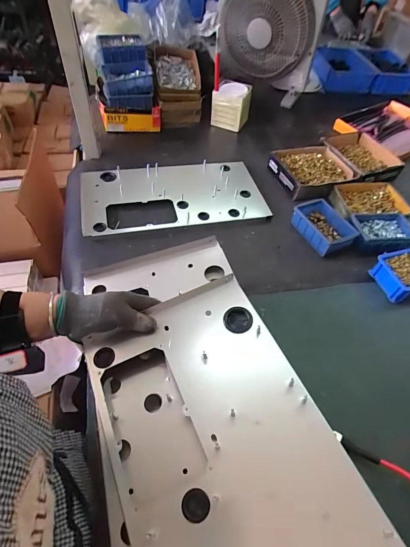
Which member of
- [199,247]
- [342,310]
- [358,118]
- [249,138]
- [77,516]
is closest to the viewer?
[77,516]

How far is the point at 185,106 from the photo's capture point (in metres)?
1.026

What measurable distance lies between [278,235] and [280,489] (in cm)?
57.5

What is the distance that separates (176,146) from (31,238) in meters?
0.521

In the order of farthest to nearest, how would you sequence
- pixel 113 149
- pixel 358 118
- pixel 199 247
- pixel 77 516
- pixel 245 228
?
pixel 358 118 → pixel 113 149 → pixel 245 228 → pixel 199 247 → pixel 77 516

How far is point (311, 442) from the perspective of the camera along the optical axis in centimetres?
36.9

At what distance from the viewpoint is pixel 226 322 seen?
46.8cm

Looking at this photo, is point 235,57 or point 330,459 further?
point 235,57

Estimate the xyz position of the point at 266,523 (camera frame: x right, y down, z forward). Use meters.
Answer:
(0.064, 0.260, 0.334)

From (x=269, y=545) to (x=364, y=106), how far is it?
1449 millimetres

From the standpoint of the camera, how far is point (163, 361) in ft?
1.514

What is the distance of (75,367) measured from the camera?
0.728m

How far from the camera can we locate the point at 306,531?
12.87 inches

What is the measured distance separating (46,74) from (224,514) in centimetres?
234.9

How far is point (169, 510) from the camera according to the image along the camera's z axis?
1.149 feet

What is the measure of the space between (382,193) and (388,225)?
0.461 feet

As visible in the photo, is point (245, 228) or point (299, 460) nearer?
point (299, 460)

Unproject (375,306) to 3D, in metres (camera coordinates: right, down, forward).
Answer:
(0.370, 0.071, 0.696)

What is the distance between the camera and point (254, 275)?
0.705 meters

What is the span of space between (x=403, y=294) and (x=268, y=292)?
284mm

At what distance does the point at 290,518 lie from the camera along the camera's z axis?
0.335 metres

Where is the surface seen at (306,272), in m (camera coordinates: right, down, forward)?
(0.233, -0.003, 0.737)

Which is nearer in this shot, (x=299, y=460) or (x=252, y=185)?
(x=299, y=460)
